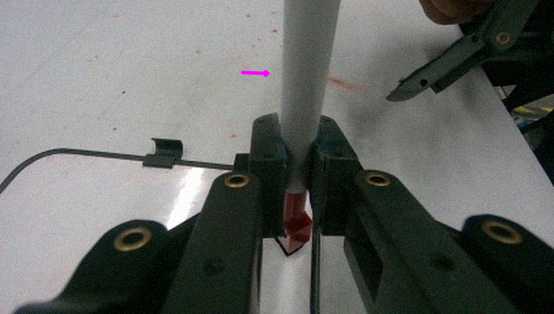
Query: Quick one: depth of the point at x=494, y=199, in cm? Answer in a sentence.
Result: Measured from the camera, the point at x=494, y=199 is 14.9cm away.
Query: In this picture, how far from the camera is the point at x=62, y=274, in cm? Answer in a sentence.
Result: The point at x=62, y=274 has a depth from the camera of 11.8cm.
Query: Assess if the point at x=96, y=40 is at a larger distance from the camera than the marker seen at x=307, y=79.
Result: yes
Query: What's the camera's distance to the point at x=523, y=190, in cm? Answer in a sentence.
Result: Seen from the camera, the point at x=523, y=190 lies at a depth of 15.3cm.
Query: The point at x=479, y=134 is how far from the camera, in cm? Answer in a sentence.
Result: In this image, the depth of the point at x=479, y=134 is roughly 18.0cm.
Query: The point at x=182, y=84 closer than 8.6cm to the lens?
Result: no
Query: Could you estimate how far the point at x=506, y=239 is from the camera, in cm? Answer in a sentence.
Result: From where the picture was taken, the point at x=506, y=239 is about 5.8cm away.
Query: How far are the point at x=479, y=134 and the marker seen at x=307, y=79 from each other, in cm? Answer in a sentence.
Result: The point at x=479, y=134 and the marker seen at x=307, y=79 are 16.2cm apart.
